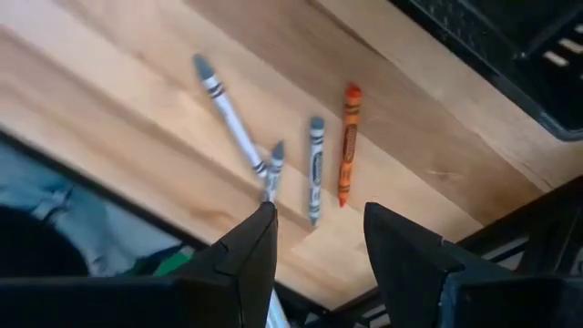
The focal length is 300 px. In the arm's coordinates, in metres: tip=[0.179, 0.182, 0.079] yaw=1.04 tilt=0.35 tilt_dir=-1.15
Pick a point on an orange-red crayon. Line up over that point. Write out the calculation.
Orange-red crayon: at (352, 95)
Going straight down, the gripper lands at: (345, 111)
Gap right in the picture ≈ 0.003 m
Gap up in the picture ≈ 0.010 m
Picture right, in the arm's axes = (cos(yaw), sin(yaw)) = (cos(1.04), sin(1.04)) = (0.506, 0.862)
Picture up, in the arm's axes = (-sin(yaw), cos(yaw)) = (-0.862, 0.506)
Move = gap right × picture right + gap up × picture up = 0.003 × (0.506, 0.862) + 0.010 × (-0.862, 0.506) = (-0.007, 0.008) m
New position = tip + move = (0.179, 0.182) + (-0.007, 0.008) = (0.172, 0.190) m
Distance to move = √((-0.007)² + 0.008²) = 0.011 m
Already lined up (within 0.02 m)? 0.011 < 0.02, so yes
